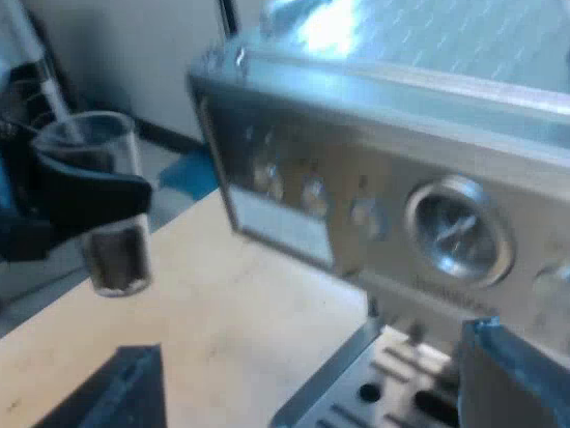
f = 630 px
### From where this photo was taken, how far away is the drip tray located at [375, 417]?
Approx. 447 millimetres

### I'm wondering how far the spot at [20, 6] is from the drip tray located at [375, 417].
Approx. 2151 millimetres

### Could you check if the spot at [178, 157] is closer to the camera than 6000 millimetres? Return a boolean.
True

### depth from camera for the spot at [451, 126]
Approx. 214 millimetres

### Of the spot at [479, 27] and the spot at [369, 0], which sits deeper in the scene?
The spot at [369, 0]

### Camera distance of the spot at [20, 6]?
Approx. 2186 millimetres

